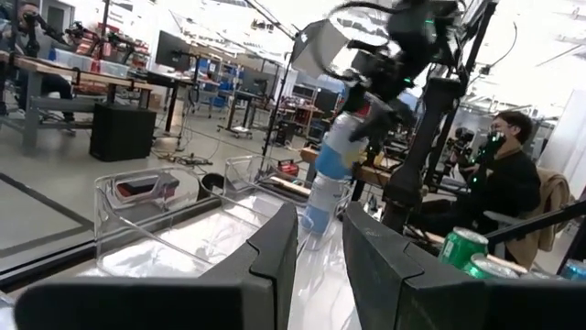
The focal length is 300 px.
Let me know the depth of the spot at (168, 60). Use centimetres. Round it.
361 centimetres
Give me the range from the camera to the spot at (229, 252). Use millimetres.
480 millimetres
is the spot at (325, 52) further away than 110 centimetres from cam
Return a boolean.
True
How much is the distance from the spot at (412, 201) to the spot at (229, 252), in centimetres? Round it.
44 centimetres
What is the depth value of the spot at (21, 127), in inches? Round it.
113 inches
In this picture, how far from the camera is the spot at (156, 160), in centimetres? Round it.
351 centimetres
